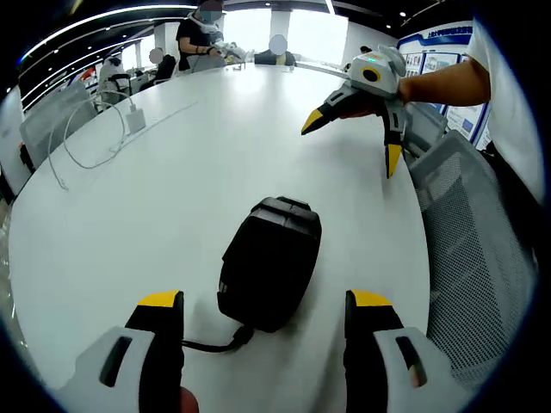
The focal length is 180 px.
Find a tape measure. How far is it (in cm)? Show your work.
Pixel: (269, 261)
Edges: (228, 247), (311, 277)
Size in pixels = √((311 - 228)² + (277 - 247)²) = 88 px
Actual size ≈ 4.3 cm
Depth = focal length × actual size / size in pixels = 180 × 4.3 / 88 = 8.8 cm
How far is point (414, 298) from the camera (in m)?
0.14
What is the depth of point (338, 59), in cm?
334.4
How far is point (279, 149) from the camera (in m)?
0.29
